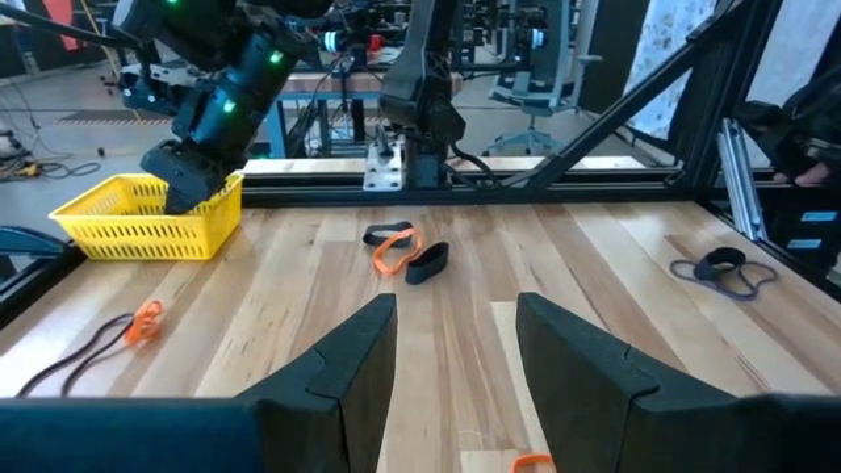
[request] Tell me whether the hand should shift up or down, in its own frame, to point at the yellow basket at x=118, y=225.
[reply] Down.
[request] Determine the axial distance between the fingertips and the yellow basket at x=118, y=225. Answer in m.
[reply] Approx. 0.29 meters.
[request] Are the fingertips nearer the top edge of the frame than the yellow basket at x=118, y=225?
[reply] No.
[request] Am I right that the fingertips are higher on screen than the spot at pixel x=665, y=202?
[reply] No.
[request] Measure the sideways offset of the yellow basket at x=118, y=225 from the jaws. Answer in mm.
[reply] 304 millimeters to the left.
